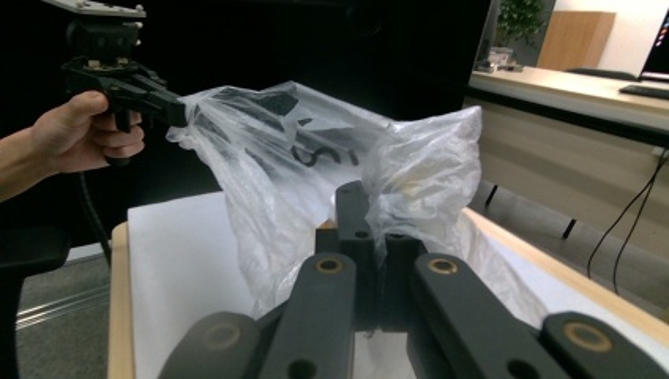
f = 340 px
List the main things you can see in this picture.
A clear plastic bag, dark gripper fingers, a hand holding another gripper, a table, a long desk, a plant and some cables.
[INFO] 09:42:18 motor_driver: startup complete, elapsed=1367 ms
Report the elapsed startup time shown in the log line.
1367 ms
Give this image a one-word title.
Gripping
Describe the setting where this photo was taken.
It looks like an indoor office or lab, with a white-topped table in front and a long desk behind it.
What distance separates the spot at pixel x=32, y=281 from the camera, in meters?
1.37 m
Judge whether the long counter at x=568, y=87 lies more than 0.7 m away from the camera.
Yes
how far apart the long counter at x=568, y=87 and the spot at pixel x=373, y=54
In meters, please.
0.83 m
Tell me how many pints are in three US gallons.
There are 24 US pints in three US gallons.
